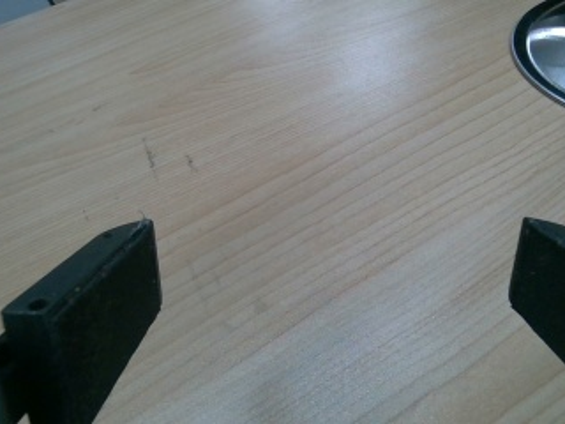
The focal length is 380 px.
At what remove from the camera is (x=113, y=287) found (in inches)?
3.06

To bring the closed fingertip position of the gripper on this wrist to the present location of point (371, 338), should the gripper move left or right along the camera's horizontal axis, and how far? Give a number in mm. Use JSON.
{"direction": "right", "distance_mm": 23}

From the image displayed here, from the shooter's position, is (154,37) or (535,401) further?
(154,37)

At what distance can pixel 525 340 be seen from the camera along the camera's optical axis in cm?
14.0

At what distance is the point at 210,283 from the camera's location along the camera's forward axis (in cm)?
17.8

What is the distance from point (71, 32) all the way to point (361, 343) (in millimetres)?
369

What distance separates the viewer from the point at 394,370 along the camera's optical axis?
0.467 feet

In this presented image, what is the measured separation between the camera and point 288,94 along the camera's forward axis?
247mm

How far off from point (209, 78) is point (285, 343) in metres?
0.196

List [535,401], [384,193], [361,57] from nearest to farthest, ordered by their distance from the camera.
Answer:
[535,401], [384,193], [361,57]

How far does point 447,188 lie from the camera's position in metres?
0.185

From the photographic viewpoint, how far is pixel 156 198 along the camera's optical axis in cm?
21.4

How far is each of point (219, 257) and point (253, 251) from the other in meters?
0.016

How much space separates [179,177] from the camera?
220 mm

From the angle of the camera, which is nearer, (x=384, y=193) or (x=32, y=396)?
(x=32, y=396)

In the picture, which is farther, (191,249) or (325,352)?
(191,249)

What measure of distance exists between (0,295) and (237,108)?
165 mm

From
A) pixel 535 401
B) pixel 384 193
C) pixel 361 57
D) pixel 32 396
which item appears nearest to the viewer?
pixel 32 396

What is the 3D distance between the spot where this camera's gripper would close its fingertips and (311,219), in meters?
0.075

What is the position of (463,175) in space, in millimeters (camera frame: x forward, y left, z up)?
(188, -90, 18)

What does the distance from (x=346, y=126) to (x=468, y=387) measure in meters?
0.146

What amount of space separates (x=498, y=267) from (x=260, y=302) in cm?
10.2

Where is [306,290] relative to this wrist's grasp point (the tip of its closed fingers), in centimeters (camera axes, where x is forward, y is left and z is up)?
(5.4, 0.2, -2.7)

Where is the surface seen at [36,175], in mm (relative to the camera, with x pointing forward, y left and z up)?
(243, 154, 23)

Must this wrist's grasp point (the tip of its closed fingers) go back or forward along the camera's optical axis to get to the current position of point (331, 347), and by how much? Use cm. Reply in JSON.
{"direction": "forward", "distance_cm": 3.8}

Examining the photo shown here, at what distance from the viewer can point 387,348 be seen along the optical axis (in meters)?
0.147

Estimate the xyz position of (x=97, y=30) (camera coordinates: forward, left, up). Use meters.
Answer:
(0.346, 0.165, 0.162)
